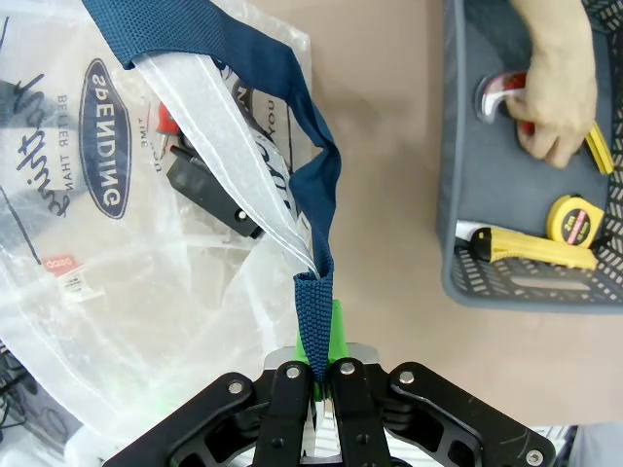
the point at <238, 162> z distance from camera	9.9 centimetres
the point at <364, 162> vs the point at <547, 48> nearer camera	the point at <547, 48>
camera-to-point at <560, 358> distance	35.3 centimetres
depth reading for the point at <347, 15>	31.2 centimetres
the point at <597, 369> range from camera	34.6 centimetres
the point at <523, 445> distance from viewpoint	6.3 centimetres
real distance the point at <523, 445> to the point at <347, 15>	38.0 centimetres
